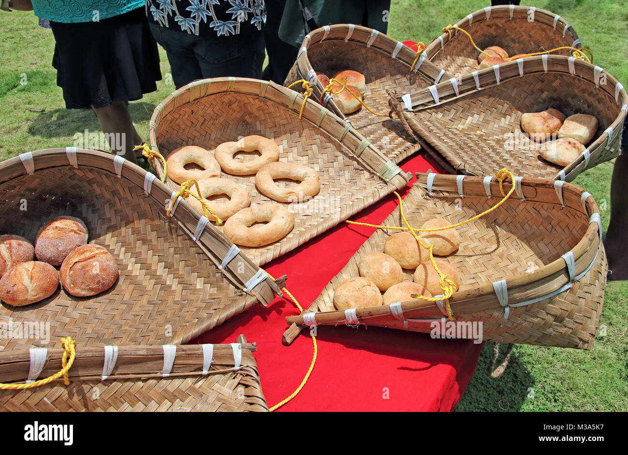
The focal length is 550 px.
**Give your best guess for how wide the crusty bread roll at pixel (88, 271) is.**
9.2cm

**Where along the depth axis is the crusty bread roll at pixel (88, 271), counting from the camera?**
99.4cm

